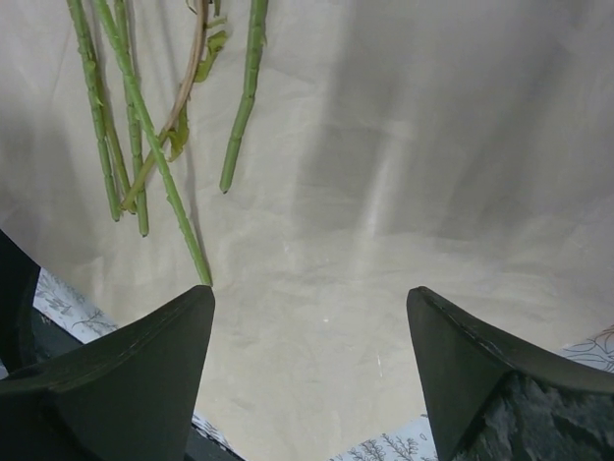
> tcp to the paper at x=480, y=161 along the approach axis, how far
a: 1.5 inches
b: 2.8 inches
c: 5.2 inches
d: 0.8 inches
a: 1.5 inches
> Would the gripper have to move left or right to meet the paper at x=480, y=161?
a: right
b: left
a: right
